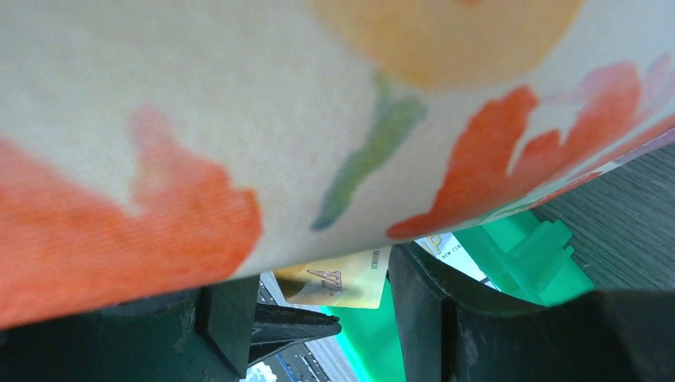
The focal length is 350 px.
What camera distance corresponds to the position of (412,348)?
7.4cm

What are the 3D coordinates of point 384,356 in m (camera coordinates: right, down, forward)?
(0.030, 0.095, 0.203)

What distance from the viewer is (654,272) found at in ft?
0.51

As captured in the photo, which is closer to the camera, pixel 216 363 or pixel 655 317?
pixel 655 317

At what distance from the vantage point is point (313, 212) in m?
0.06

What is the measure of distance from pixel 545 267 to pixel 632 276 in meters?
0.06

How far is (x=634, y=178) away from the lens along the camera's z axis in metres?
0.15

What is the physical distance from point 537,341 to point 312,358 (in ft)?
1.25

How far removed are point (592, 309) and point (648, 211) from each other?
0.17m

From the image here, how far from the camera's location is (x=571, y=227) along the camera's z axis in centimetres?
17.6

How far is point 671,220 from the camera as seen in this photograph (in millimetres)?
148

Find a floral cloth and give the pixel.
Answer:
(239, 119)

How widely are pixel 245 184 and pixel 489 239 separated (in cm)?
11.3

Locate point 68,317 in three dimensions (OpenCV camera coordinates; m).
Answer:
(-0.026, 0.012, 0.034)

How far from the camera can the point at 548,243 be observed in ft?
0.48

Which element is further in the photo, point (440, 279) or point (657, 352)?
point (440, 279)

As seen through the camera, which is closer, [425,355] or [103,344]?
[103,344]

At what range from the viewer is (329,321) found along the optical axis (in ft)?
0.54
